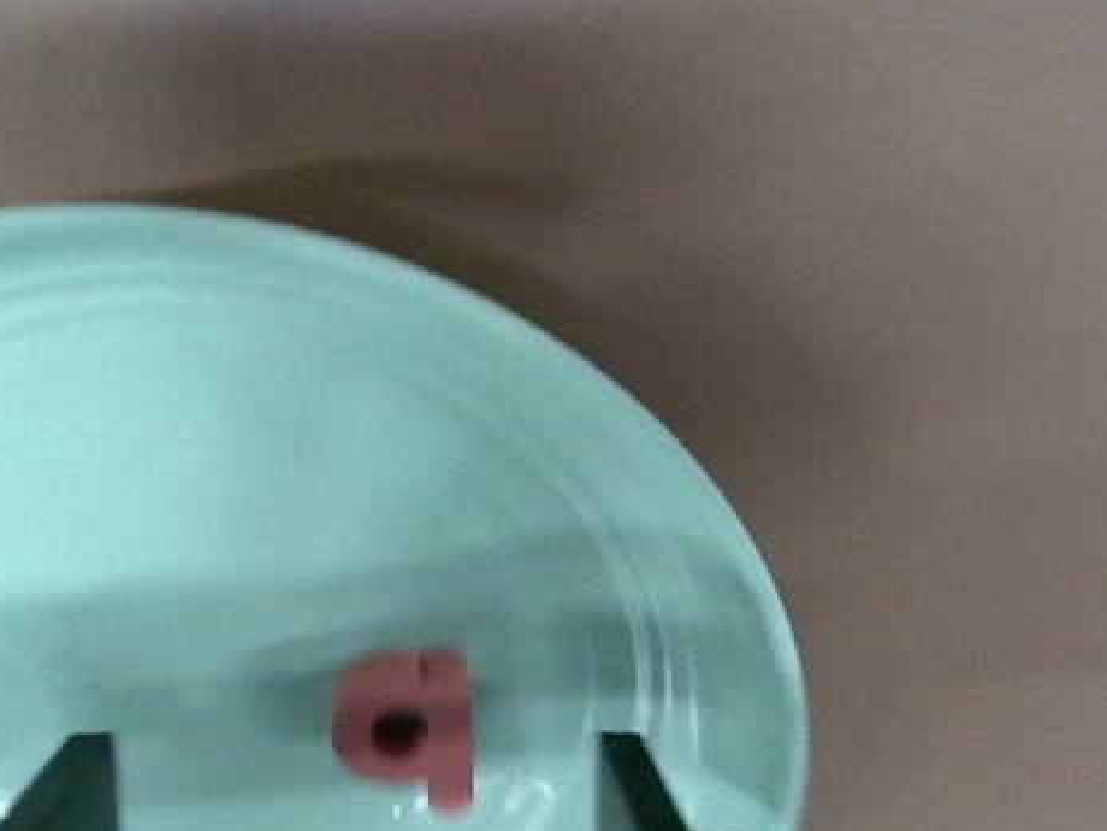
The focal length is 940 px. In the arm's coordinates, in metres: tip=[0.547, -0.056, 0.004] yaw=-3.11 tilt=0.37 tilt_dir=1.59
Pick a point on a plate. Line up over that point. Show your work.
Plate: at (1, 482)
Where the gripper would land: (357, 763)
Error right in the image ≈ -0.053 m
Error up in the image ≈ 0.056 m
Image right, in the arm's axes = (cos(yaw), sin(yaw)) = (cos(-3.11), sin(-3.11)) = (-1.000, -0.032)
Image up, in the arm's axes = (-sin(yaw), cos(yaw)) = (0.032, -1.000)
Move = error right · image right + error up · image up = -0.053 · (-1.000, -0.032) + 0.056 · (0.032, -1.000) = (0.055, -0.054) m
New position = tip + move = (0.547, -0.056) + (0.055, -0.054) = (0.602, -0.110) m
Length of the move = √(0.055² + (-0.054)²) = 0.077 m
Lined up already (within 0.02 m)? 0.077 ≥ 0.02, so no
